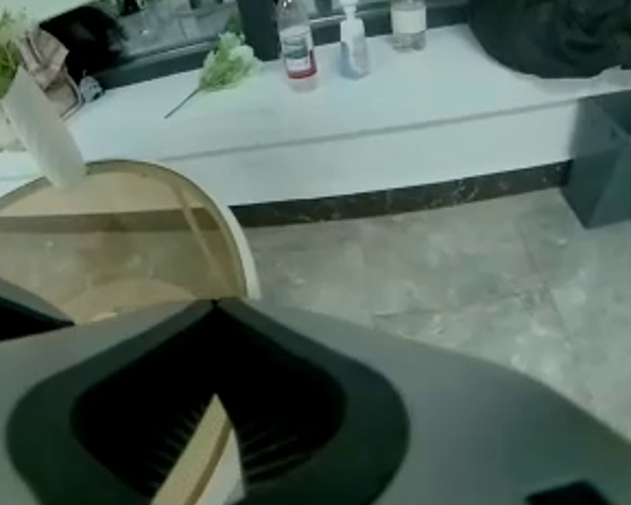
Quick one: depth of the surface at <267, 22> in inches?
27.3 in
Quick one: depth of the surface at <389, 110> in inches?
25.9 in
Quick one: depth of the surface at <487, 22> in inches?
23.5 in
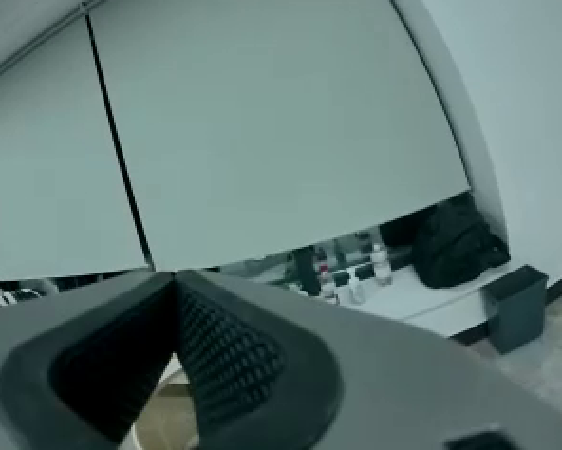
Quick one: depth of the surface at <196, 168> in inches?
59.4 in
Quick one: depth of the surface at <443, 130> in inches?
55.8 in
Quick one: depth of the surface at <177, 29> in inches?
52.7 in
